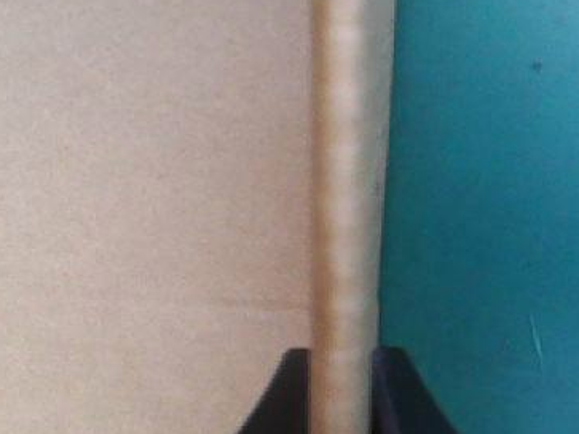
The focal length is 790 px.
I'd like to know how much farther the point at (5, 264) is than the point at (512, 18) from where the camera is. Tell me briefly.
32mm, approximately.

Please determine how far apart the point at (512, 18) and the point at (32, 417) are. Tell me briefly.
Around 138mm, point to point.

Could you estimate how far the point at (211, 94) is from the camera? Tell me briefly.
Roughly 161mm from the viewpoint.

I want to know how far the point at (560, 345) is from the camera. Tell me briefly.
The point at (560, 345) sits about 158mm away.

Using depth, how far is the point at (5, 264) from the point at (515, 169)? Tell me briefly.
That's roughly 112mm.

